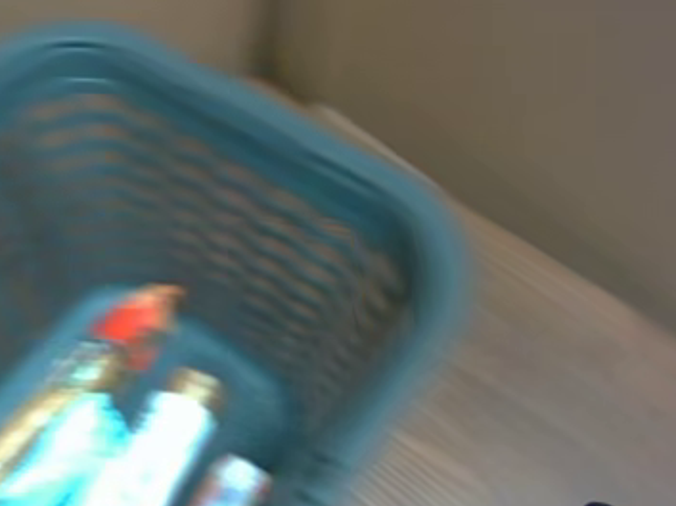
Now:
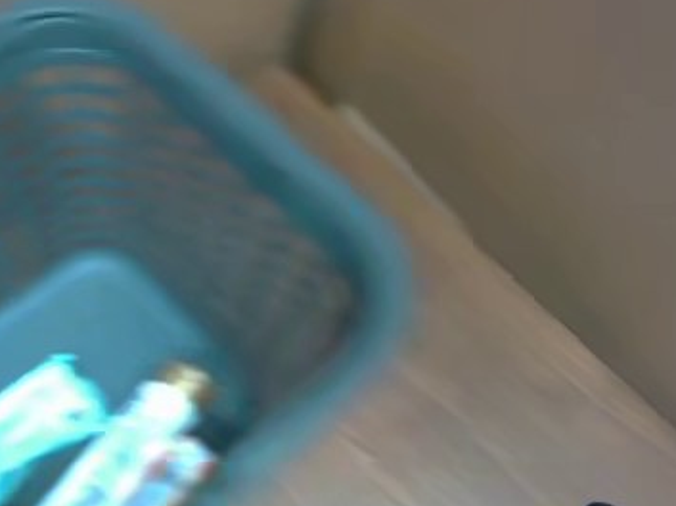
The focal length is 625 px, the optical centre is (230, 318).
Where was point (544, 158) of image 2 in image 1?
[532, 114]
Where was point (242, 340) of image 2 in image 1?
[276, 347]
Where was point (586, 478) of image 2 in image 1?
[639, 427]
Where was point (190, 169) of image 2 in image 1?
[202, 181]
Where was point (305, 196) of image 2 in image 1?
[333, 180]
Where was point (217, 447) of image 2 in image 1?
[265, 464]
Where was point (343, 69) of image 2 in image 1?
[312, 69]
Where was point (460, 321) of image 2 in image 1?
[480, 290]
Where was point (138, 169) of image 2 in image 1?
[144, 193]
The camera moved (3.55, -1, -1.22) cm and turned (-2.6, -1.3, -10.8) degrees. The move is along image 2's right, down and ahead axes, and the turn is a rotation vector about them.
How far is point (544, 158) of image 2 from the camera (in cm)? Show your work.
In image 1: (532, 114)
Lens distortion: small
Without the rotation = (532, 114) rotated by (2.6, 1.3, 10.8) degrees = (591, 143)
Disparity in x = 591 − 544 = 47 px
Pixels from centre = 591 − 230 = 361 px
Depth = (focal length × move right − pixels from centre × move ahead) / disparity = (625 × 3.55 − 361 × (-1.22)) / 47 = (2218.75 − (-440.42)) / 47 = 2659.17 / 47 = 56.6 cm
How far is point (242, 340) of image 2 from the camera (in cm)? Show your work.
In image 1: (276, 347)
Lens distortion: small
Without the rotation = (276, 347) rotated by (2.6, 1.3, 10.8) degrees = (287, 328)
Disparity in x = 287 − 242 = 45 px
Pixels from centre = 287 − 230 = 57 px
Depth = (focal length × move right − pixels from centre × move ahead) / disparity = (625 × 3.55 − 57 × (-1.22)) / 45 = (2218.75 − (-69.54)) / 45 = 2288.29 / 45 = 50.9 cm
